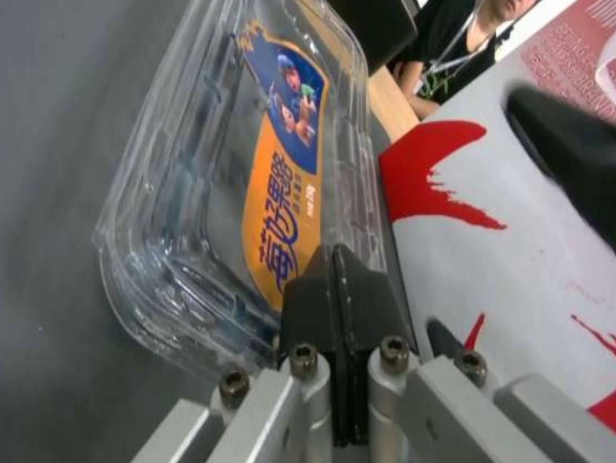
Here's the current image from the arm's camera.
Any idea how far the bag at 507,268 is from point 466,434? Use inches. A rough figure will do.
8 inches.

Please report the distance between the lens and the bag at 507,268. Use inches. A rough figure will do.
9 inches.

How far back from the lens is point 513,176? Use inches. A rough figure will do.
10 inches.

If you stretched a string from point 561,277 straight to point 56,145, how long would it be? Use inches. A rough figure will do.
10 inches.

